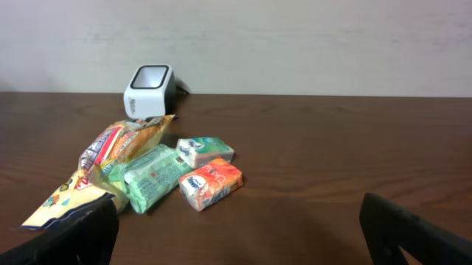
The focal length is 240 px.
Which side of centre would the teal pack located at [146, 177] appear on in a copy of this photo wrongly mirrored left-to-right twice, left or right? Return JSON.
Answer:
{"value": "left"}
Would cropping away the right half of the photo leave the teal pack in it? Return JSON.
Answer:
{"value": "yes"}
